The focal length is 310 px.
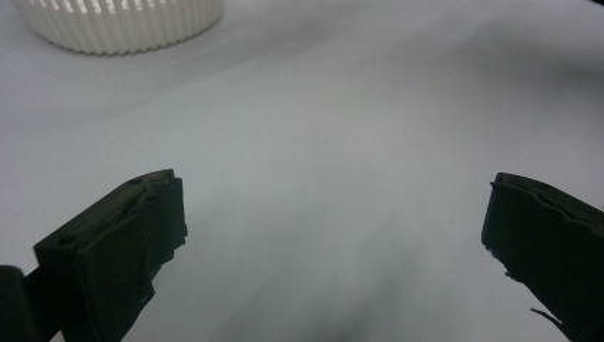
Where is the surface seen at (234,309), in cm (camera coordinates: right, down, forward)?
(-2.7, 5.6, 12.4)

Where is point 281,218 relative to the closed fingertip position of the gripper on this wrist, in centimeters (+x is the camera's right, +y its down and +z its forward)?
(-2.0, 1.6, 4.0)

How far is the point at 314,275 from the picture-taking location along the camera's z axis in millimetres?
137

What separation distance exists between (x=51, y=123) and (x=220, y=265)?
5.17 inches

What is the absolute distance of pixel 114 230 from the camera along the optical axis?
6.1cm

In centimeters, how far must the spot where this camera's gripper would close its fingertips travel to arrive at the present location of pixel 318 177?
5.9

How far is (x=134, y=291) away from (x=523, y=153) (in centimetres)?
23.8

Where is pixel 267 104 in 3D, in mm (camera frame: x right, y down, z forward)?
(-23, -44, 206)

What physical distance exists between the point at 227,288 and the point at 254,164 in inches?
2.71

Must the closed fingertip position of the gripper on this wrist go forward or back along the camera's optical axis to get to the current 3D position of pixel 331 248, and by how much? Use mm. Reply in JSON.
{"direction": "forward", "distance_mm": 33}

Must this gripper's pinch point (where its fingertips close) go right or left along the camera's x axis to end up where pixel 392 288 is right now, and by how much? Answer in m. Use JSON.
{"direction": "right", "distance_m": 0.031}

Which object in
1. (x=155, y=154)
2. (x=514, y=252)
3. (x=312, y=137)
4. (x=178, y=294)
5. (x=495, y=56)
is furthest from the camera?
(x=495, y=56)

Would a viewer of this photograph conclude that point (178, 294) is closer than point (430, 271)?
Yes

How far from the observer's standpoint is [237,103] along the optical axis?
203 millimetres

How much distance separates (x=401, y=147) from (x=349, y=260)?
0.088m

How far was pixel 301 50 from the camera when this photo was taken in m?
0.256

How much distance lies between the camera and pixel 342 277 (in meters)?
0.138

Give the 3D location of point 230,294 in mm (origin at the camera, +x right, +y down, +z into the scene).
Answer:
(-30, 51, 128)

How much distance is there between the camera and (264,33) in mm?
266

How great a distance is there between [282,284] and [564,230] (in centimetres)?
10.0

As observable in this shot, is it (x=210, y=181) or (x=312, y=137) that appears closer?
(x=210, y=181)

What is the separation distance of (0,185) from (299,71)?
18.6 centimetres

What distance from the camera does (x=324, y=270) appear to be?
139 mm

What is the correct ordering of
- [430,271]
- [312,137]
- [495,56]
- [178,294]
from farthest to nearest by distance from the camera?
[495,56] > [312,137] > [430,271] > [178,294]

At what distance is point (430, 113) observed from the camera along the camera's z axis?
0.224 metres

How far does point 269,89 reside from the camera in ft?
0.713

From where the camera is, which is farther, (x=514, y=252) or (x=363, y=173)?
(x=363, y=173)
